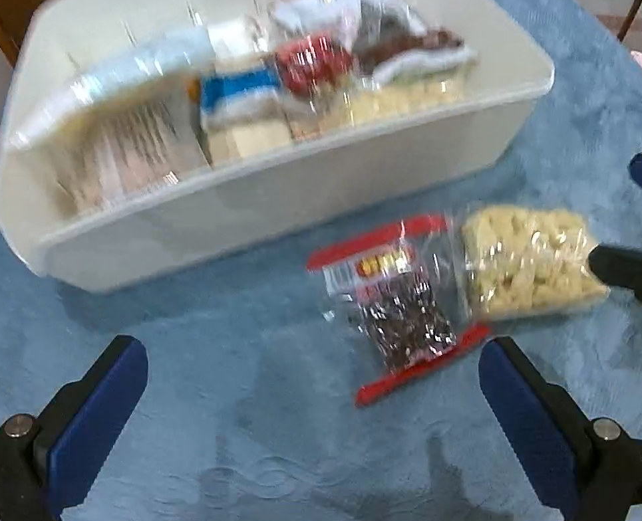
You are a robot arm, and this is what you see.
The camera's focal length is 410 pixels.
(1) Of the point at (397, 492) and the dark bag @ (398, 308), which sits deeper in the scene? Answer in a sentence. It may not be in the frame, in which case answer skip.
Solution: The dark bag @ (398, 308) is farther.
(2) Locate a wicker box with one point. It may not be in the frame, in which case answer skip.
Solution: skip
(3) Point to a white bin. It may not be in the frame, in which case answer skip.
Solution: (245, 201)
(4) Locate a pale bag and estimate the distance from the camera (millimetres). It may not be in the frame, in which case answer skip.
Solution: (531, 261), 196 mm
